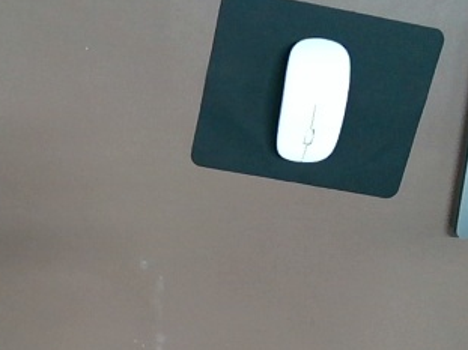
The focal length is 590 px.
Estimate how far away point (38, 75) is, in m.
0.531
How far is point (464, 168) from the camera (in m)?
0.565
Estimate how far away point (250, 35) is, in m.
0.524
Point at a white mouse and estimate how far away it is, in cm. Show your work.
Pixel: (318, 68)
Edge pixels: (305, 161), (323, 40)
Size in pixels = √((323 - 305)² + (161 - 40)²) = 122 px
True size ≈ 11.1 cm
Depth = focal length · true size / size in pixels = 590 · 11.1 / 122 = 53.7 cm
